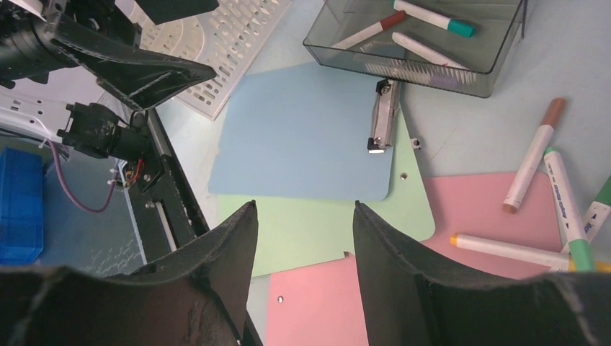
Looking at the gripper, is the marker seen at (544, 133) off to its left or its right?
right
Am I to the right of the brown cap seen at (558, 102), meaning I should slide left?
No
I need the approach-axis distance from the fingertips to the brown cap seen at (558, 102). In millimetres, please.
158
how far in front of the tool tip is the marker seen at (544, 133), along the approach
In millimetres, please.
133
